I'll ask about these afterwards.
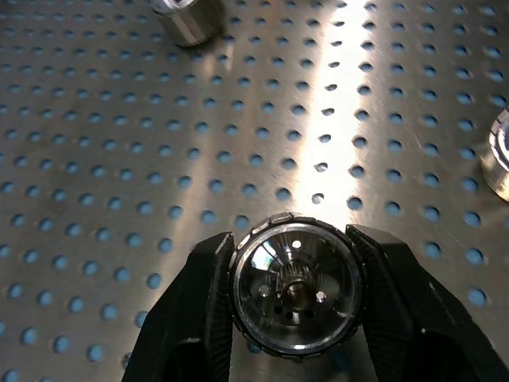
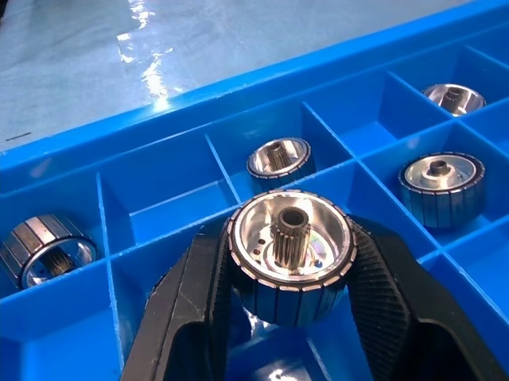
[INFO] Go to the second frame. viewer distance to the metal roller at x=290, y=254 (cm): 7.8
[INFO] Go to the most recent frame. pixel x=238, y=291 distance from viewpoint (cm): 8.4
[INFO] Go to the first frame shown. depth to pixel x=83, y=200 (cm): 16.6
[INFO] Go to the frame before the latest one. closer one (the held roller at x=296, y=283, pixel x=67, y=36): held roller at x=296, y=283
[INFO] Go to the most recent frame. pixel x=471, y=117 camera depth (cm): 15.3
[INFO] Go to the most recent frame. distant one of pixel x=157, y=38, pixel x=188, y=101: pixel x=157, y=38
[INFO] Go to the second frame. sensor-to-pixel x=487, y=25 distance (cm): 18.6
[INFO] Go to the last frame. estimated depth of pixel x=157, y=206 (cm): 17.2
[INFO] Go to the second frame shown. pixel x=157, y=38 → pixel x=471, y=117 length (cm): 30.4
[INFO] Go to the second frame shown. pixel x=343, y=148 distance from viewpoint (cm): 14.7
